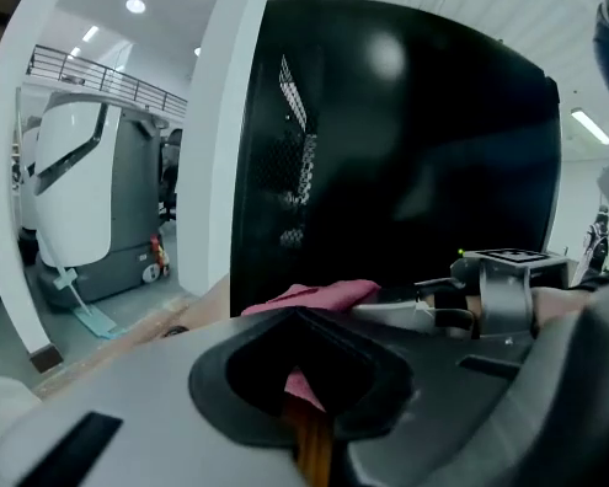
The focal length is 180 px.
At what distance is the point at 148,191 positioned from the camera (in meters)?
0.860

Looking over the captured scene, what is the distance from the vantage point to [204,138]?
0.763 metres

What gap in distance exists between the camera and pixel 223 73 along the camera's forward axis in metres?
0.641

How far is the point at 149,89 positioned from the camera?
3704 mm

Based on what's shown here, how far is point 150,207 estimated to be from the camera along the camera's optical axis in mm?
905

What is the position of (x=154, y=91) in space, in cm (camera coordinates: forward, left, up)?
(392.6, 516.0, 508.4)

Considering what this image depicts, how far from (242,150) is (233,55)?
100.0 centimetres

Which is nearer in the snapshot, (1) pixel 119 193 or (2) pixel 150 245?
(1) pixel 119 193

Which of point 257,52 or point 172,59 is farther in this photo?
point 172,59

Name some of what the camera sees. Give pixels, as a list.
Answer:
- tabletop [313,454]

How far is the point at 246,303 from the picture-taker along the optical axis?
0.214 meters

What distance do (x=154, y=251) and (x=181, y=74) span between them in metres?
7.580

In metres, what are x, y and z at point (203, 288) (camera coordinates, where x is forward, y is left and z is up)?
(1.045, 0.609, -0.289)

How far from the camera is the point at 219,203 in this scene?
3.035 ft

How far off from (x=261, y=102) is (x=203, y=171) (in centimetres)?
84.6

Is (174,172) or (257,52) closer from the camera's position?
(257,52)

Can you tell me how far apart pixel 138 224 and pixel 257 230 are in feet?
3.658

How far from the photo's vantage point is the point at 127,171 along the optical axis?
69.5cm
